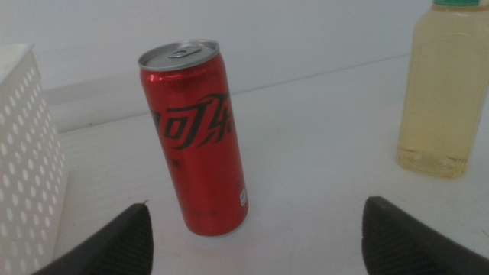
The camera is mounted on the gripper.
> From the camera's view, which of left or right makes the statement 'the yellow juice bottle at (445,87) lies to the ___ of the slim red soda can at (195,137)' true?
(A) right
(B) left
A
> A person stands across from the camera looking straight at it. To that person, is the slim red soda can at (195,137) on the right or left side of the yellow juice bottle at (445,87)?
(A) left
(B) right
B
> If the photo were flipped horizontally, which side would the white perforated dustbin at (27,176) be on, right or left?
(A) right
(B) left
A
